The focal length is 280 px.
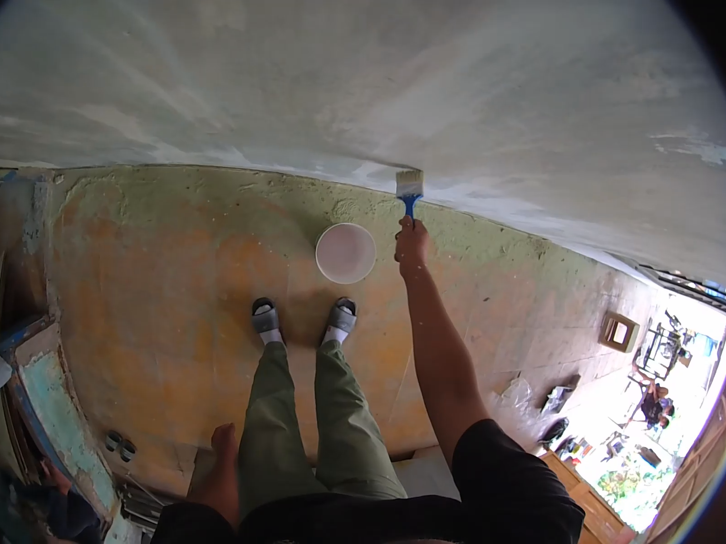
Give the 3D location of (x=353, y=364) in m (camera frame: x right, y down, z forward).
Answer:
(-0.042, 0.441, 1.288)

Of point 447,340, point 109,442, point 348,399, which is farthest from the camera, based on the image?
point 109,442

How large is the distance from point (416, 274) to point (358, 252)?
1.964ft

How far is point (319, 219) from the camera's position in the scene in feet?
3.49

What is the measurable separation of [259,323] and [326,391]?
393mm

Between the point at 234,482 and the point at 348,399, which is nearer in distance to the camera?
the point at 234,482

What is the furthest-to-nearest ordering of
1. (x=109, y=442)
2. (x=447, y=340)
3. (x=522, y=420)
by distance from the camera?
(x=522, y=420)
(x=109, y=442)
(x=447, y=340)

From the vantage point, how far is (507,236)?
1308 mm

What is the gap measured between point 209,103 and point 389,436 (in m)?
1.58

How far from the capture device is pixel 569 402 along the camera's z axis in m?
2.11

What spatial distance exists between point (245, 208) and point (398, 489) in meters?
1.04

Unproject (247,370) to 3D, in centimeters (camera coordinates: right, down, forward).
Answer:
(-51.1, 44.6, 111.5)

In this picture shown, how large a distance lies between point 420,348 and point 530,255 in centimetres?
129.6

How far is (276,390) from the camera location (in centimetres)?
77.4

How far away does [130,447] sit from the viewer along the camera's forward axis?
0.95 meters

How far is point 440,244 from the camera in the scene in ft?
4.03

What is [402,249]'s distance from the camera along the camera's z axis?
0.50 meters

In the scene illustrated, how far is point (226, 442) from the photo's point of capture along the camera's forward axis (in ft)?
1.62

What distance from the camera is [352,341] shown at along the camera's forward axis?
1250mm

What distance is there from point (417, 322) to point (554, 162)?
1.081 ft

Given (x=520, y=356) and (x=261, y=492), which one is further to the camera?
(x=520, y=356)

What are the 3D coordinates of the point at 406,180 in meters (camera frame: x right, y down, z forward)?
(0.099, -0.202, 0.588)

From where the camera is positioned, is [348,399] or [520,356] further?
[520,356]
